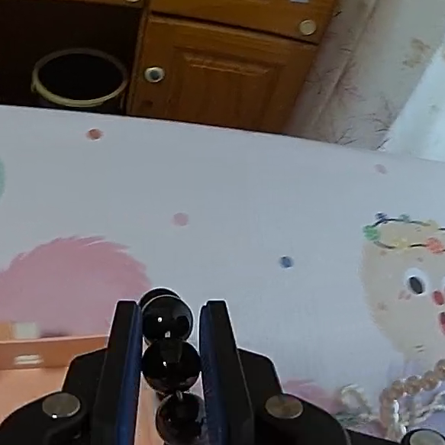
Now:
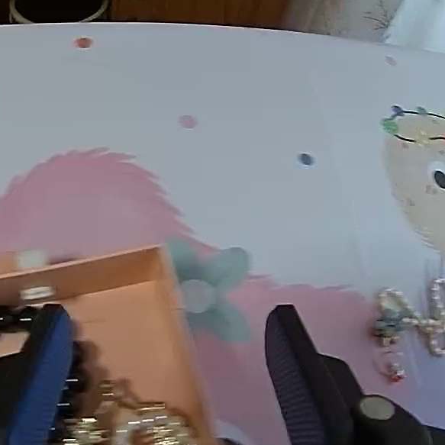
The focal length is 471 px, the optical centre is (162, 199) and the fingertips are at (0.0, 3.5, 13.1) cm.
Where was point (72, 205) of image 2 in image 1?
[67, 286]
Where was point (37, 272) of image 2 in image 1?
[30, 342]
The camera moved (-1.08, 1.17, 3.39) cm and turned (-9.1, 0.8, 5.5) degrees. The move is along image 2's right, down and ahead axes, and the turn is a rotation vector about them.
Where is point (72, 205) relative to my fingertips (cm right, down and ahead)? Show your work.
Same point in image 1: (67, 286)
Lens distortion: too large to triangulate
Estimated depth: about 29.5 cm
Right of the camera: about -5.8 cm
Down from the camera: about 0.4 cm
From the fingertips = (right, down, depth) - fingertips = (-5.8, 0.4, 29.5) - (0.0, 3.5, 13.1) = (-5.8, -3.1, 16.4) cm
Between the fingers? no
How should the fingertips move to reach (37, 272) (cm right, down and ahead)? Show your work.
Same point in image 1: (30, 342)
Lens distortion: too large to triangulate
Estimated depth: about 22.0 cm
Right of the camera: about -6.1 cm
Down from the camera: about 3.5 cm
From the fingertips = (right, down, depth) - fingertips = (-6.1, 3.5, 22.0) - (0.0, 3.5, 13.1) = (-6.1, 0.0, 8.9) cm
Between the fingers? no
